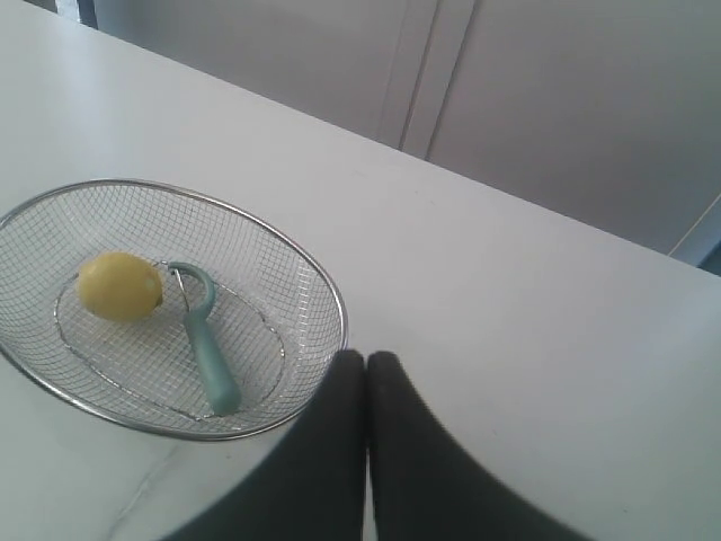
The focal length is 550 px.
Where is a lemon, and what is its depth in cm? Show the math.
Location: (118, 284)
Opposite edges: (119, 253), (119, 321)
Span in the image = 321 - 253 = 68 px
Real span ~ 5.7 cm
Depth = focal length * real span / span in the image = 550 * 5.7 / 68 = 46.1 cm
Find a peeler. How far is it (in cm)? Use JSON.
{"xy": [219, 383], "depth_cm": 43.5}
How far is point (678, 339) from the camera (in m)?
0.596
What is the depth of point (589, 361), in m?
0.556
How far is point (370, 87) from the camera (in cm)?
118.6
